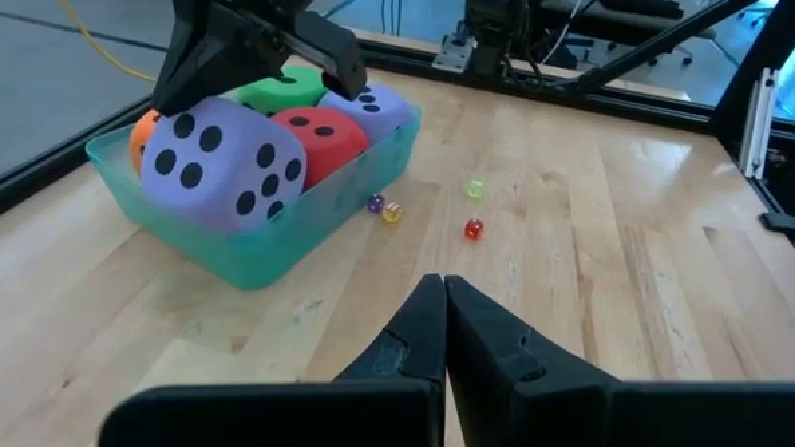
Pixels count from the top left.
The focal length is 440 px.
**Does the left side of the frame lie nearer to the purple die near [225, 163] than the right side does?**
yes

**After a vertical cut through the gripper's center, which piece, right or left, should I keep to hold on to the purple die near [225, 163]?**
left

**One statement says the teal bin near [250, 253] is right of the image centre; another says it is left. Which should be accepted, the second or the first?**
the second

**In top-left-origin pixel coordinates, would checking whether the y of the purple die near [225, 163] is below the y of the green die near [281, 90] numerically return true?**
no

